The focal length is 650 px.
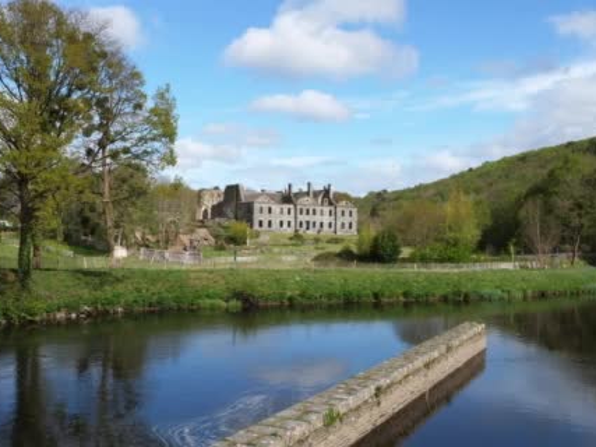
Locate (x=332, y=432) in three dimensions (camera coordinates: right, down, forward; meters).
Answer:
(0.67, 4.02, 12.62)

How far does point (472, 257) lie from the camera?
176ft

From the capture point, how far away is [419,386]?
17360 mm

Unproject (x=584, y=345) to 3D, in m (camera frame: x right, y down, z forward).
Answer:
(11.11, 4.75, 25.94)

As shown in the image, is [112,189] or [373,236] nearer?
[112,189]

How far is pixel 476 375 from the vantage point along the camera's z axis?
20623 mm

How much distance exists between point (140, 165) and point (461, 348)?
1842cm

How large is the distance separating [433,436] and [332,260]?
38858 mm

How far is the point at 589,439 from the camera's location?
14543mm

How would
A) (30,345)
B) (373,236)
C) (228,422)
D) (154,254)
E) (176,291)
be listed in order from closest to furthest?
(228,422), (30,345), (176,291), (154,254), (373,236)

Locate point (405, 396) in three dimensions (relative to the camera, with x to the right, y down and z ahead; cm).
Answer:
(268, 431, 1646)

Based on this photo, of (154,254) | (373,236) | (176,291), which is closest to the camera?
(176,291)

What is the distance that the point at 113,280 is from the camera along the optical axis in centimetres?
3290

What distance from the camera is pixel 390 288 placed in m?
39.4

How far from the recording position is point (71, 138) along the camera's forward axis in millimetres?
28387

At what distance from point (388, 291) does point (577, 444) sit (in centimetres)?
2508

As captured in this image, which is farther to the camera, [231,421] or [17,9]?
[17,9]

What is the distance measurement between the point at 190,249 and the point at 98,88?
33326 millimetres

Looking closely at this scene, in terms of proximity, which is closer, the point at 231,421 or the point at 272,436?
the point at 272,436

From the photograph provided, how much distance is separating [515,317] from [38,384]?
23996mm

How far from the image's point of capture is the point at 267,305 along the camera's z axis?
117 feet

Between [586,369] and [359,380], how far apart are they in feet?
33.6

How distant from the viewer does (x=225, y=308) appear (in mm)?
34146
